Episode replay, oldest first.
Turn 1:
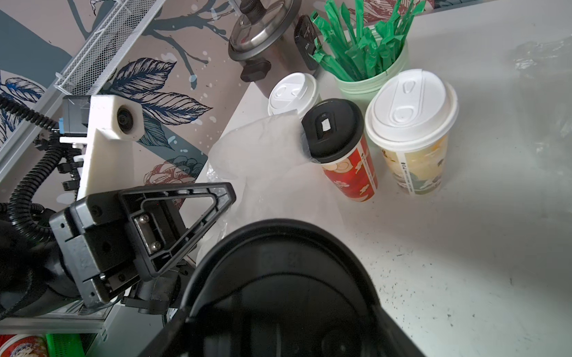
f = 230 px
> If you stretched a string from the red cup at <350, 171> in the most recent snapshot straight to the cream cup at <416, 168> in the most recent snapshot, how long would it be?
Around 79 mm.
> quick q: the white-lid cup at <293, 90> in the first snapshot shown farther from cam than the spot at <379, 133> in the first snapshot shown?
Yes.
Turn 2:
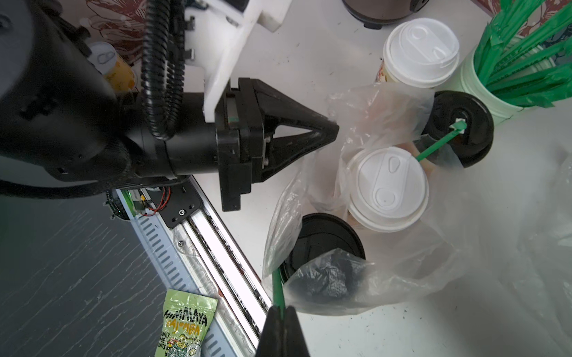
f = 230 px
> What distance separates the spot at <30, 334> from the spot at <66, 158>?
Looks like 473 mm.
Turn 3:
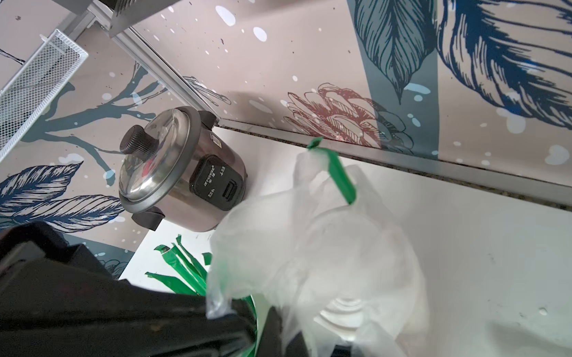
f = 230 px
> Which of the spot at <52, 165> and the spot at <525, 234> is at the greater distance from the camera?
The farther one is the spot at <52, 165>.
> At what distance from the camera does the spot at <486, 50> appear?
Looks like 221 mm.
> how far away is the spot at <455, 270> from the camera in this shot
Maybe 274 mm.
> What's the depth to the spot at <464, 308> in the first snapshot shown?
290 mm, roughly.
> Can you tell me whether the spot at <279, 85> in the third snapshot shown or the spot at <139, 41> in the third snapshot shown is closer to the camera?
That's the spot at <279, 85> in the third snapshot shown.
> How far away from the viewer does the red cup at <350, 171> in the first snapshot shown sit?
323 mm, roughly.
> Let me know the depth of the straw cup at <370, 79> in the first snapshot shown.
326 mm or so.
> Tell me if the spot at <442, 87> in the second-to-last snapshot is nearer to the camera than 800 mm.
Yes.
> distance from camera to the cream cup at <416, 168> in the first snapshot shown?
About 286 mm.
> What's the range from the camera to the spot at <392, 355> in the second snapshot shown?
354 mm or so.
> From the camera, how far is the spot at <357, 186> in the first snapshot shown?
Estimated at 364 mm.
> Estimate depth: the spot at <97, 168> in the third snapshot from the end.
The camera is 175 mm from the spot at <97, 168> in the third snapshot from the end.
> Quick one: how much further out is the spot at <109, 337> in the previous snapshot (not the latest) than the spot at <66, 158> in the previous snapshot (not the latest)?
Roughly 250 mm farther from the camera.
